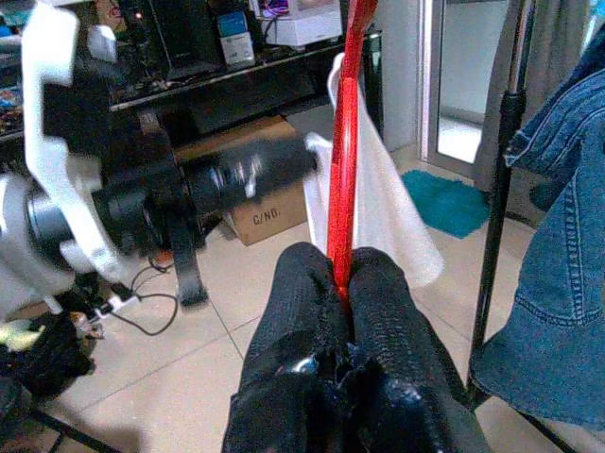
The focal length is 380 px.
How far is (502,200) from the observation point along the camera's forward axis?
64.1cm

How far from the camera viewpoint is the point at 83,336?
122.7cm

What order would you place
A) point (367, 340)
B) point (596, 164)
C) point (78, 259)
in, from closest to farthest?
point (367, 340) < point (78, 259) < point (596, 164)

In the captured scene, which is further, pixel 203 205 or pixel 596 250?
pixel 596 250

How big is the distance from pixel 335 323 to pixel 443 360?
20mm

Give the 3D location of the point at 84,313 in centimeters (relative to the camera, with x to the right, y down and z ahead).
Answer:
(-74.3, 31.5, 130.9)

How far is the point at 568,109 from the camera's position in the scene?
0.388 metres

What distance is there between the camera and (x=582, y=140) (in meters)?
0.380

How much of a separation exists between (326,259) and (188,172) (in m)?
0.108

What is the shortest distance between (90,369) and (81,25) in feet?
4.074

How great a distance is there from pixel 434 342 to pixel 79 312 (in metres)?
1.440

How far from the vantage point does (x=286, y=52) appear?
3.881 ft

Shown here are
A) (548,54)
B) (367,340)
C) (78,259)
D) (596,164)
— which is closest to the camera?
(367,340)

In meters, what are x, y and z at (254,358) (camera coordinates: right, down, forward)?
(-0.008, 0.023, 0.063)

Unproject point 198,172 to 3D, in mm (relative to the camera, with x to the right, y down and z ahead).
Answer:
(-47, -23, 175)

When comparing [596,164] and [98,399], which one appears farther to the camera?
[98,399]

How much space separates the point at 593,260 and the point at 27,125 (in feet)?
1.597

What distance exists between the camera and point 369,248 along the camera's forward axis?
0.311 ft

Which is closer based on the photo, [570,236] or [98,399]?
[570,236]

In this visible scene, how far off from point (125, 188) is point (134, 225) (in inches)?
0.64

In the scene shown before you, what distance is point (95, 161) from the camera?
15.3 centimetres

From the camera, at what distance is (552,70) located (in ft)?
3.290

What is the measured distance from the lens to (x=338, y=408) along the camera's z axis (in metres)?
0.059
